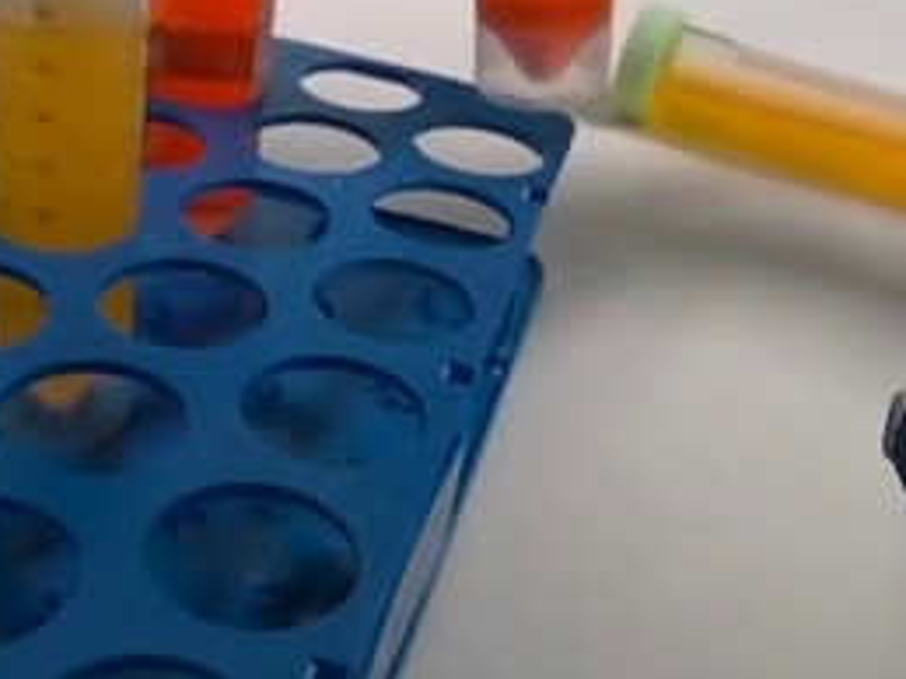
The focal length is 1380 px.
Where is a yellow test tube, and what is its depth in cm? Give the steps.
Location: (820, 124)
Edges: (794, 180), (831, 74)
Apparent span = sqrt((831 - 794)^2 + (180 - 74)^2) = 112 px
Real span ≈ 3.3 cm
Distance = focal length * real span / apparent span = 1380 * 3.3 / 112 = 40.7 cm
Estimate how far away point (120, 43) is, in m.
0.23
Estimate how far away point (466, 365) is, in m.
0.22
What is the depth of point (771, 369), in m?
0.30
